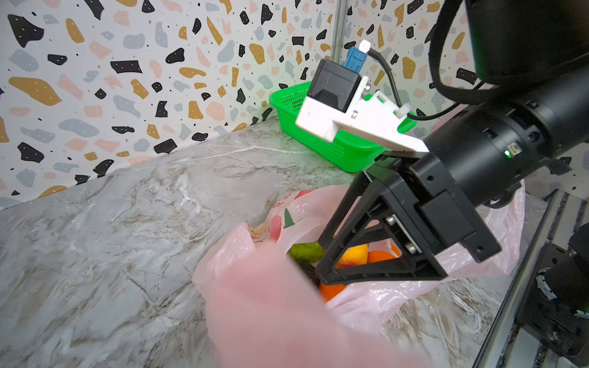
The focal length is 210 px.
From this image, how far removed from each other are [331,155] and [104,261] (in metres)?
0.495

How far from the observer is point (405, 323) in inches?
11.65

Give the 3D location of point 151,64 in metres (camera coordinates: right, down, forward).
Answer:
(-0.324, -0.277, 0.480)

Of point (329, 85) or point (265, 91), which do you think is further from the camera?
point (265, 91)

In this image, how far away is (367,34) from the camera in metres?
0.717

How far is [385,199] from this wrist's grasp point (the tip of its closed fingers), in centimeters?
7.4

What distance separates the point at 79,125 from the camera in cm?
45.1

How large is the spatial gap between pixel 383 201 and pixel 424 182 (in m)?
0.024

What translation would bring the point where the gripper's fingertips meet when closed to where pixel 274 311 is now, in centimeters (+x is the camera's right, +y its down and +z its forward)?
(-1.5, 5.3, 9.4)

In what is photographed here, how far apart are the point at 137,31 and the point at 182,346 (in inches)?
22.30

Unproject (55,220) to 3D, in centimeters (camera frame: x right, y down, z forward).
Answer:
(-46.0, 5.3, 40.1)

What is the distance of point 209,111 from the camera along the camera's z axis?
61.7 centimetres

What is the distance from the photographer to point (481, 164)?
123 mm

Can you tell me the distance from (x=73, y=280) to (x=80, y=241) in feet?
0.254

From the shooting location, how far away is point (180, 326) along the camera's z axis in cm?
28.4

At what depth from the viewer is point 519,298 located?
0.321 m

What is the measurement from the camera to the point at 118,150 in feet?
1.709

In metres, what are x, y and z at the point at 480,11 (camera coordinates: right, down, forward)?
(0.095, -0.085, 0.104)

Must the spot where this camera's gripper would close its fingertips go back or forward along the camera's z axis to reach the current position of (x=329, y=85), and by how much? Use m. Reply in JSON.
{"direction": "forward", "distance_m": 0.043}

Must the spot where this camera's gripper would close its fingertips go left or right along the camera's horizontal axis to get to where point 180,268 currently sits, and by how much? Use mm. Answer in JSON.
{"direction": "left", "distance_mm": 183}

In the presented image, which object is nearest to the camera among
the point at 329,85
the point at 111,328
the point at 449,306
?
the point at 329,85

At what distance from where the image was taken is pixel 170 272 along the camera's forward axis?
13.26 inches

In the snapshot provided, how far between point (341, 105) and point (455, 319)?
348 millimetres

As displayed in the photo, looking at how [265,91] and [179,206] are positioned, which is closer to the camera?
[179,206]

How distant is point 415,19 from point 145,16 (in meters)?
0.699

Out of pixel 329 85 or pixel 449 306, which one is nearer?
pixel 329 85

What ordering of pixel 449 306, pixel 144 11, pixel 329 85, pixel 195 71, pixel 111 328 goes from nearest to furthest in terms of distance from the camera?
pixel 329 85 → pixel 111 328 → pixel 449 306 → pixel 144 11 → pixel 195 71
